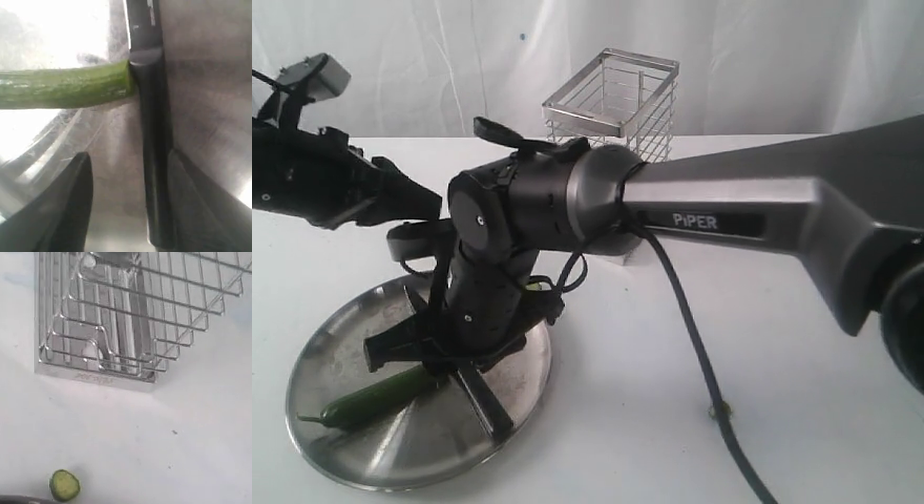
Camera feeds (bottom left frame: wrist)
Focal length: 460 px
Planning a pinch grasp on the cut green slice at (65, 484): how wide is it? I need it in millimetres. Roughly is fine. Just the number.
21

how far away is the cut green slice at (65, 484) from the camera in this shot
I need it in millimetres. Roughly is fine. Just the number.
315

